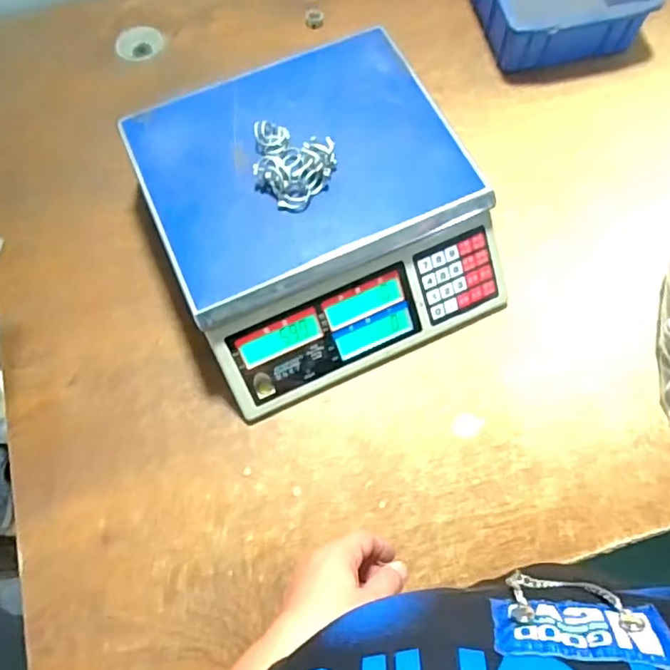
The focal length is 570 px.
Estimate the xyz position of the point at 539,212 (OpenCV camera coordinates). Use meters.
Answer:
(0.222, -0.132, 0.613)

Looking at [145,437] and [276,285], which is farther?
[145,437]

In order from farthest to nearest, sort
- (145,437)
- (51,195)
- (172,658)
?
(51,195), (145,437), (172,658)

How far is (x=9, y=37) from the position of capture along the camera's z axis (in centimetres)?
68.3

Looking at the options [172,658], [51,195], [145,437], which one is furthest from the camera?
[51,195]

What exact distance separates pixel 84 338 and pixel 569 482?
47.8cm

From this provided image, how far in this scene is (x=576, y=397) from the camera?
53.3 cm

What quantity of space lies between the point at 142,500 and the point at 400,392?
252 mm

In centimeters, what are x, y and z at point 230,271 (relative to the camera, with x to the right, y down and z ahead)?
(-8.7, -5.2, 47.1)

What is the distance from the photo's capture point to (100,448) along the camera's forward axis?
0.521 m

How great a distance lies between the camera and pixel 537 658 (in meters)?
0.169

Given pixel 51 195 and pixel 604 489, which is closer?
pixel 604 489

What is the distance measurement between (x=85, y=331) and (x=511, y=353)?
16.65 inches

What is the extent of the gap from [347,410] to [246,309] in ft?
0.449

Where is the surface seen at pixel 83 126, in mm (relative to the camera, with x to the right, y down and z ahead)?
(-285, -237, 644)

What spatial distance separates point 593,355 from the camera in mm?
549

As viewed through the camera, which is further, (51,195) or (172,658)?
(51,195)

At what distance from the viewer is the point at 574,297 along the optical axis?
0.581 metres

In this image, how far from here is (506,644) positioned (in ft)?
0.574

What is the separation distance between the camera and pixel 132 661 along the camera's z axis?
0.456 metres

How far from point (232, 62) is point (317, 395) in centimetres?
42.9

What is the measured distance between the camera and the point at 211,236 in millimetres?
481

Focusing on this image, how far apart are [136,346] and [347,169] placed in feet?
0.870
